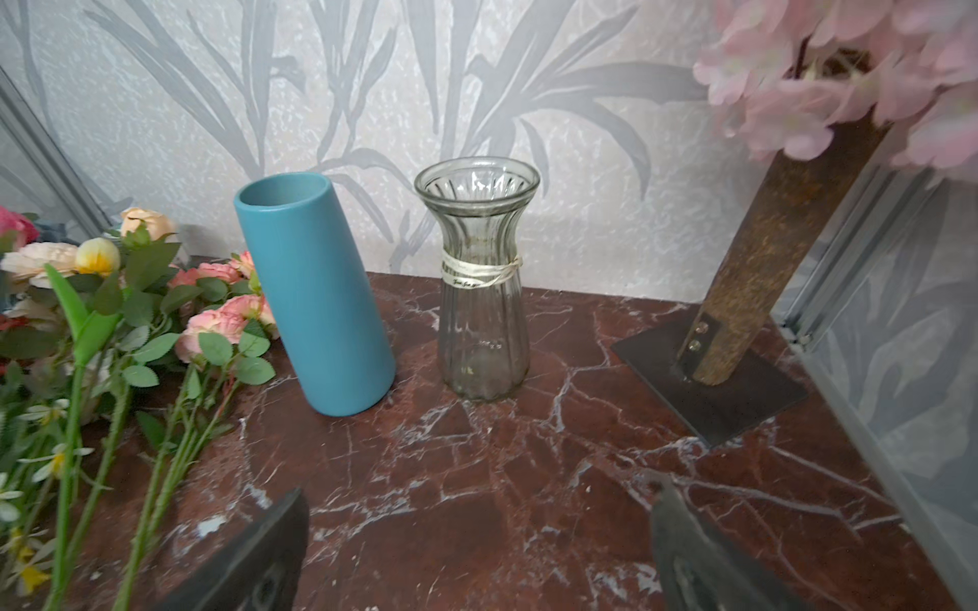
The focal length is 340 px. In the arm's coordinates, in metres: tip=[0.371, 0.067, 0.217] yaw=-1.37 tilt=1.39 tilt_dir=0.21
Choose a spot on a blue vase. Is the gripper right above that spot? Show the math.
Blue vase: at (290, 213)
Spot straight below the gripper: below the image
Offset right in the image ≈ -0.134 m
Offset up in the image ≈ 0.187 m
Image right, in the arm's axes = (cos(yaw), sin(yaw)) = (cos(-1.37), sin(-1.37)) = (0.199, -0.980)
Image up, in the arm's axes = (-sin(yaw), cos(yaw)) = (0.980, 0.199)
Move = offset right × image right + offset up × image up = -0.134 × (0.199, -0.980) + 0.187 × (0.980, 0.199) = (0.157, 0.169) m
Target = tip + move = (0.371, 0.067) + (0.157, 0.169) = (0.528, 0.236) m
Distance to move = √(0.157² + 0.169²) = 0.231 m
Lined up (within 0.02 m)? 0.231 ≥ 0.02, so no
